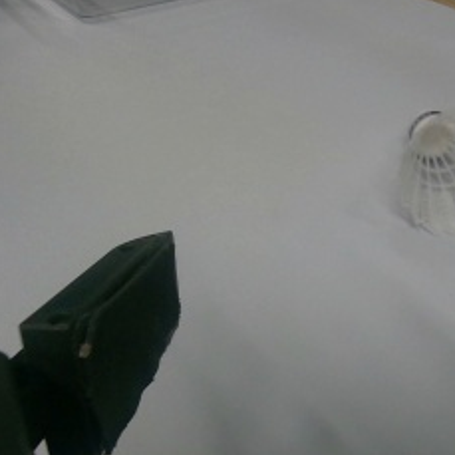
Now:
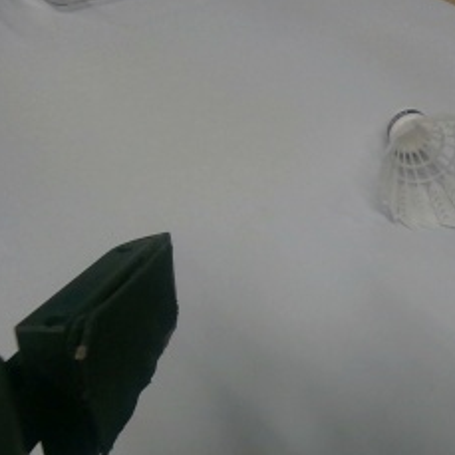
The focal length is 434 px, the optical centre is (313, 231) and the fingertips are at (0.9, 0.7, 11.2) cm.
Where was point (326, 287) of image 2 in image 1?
[338, 292]
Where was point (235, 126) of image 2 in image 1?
[250, 129]
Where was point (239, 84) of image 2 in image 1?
[257, 90]
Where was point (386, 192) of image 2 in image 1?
[407, 194]
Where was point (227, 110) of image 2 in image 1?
[243, 114]
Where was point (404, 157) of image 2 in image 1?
[427, 162]
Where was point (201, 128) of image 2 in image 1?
[215, 131]
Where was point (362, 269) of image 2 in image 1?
[378, 274]
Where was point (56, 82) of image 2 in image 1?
[73, 86]
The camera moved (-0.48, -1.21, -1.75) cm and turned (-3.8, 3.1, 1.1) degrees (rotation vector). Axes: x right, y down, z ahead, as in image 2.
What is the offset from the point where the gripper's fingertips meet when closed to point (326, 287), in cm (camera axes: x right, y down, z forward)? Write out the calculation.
In image 1: (338, 292)
Lens distortion: small
Corrected for the turn = (338, 292) rotated by (3.8, -3.1, -1.1) degrees = (315, 263)
Parallax in y = 263 - 287 = -24 px
Pixels from centre = 263 - 231 = 32 px
Depth = (focal length · move down - pixels from centre · move ahead) / parallax = (434 · (-1.21) - 32 · (-1.75)) / (-24) = (-525.14 - (-56)) / (-24) = -469.14 / (-24) = 19.5 cm
Right of the camera = (x - centre x) · depth / focal length = (326 - 313) · 19.5 / 434 = 0.6 cm
Down from the camera = (y - centre y) · depth / focal length = (287 - 231) · 19.5 / 434 = 2.5 cm
From the fingertips = (right, down, depth) - fingertips = (0.6, 2.5, 19.5) - (0.9, 0.7, 11.2) = (-0.3, 1.8, 8.3) cm
If I closed now, would that point be between the fingertips? no
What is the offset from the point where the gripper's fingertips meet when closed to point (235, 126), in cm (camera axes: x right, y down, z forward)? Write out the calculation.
In image 1: (250, 129)
Lens distortion: small
Corrected for the turn = (250, 129) rotated by (3.8, -3.1, -1.1) degrees = (222, 98)
Parallax in y = 98 - 126 = -28 px
Pixels from centre = 98 - 231 = -133 px
Depth = (focal length · move down - pixels from centre · move ahead) / parallax = (434 · (-1.21) - (-133) · (-1.75)) / (-28) = (-525.14 - 232.75) / (-28) = -757.89 / (-28) = 27.1 cm
Right of the camera = (x - centre x) · depth / focal length = (235 - 313) · 27.1 / 434 = -4.9 cm
Down from the camera = (y - centre y) · depth / focal length = (126 - 231) · 27.1 / 434 = -6.6 cm
From the fingertips = (right, down, depth) - fingertips = (-4.9, -6.6, 27.1) - (0.9, 0.7, 11.2) = (-5.8, -7.3, 15.9) cm
If I closed now, would that point be between the fingertips? no
